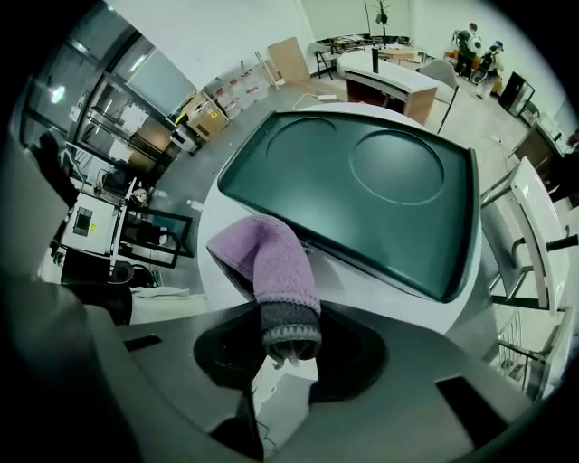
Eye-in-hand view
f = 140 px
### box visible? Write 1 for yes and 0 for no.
1

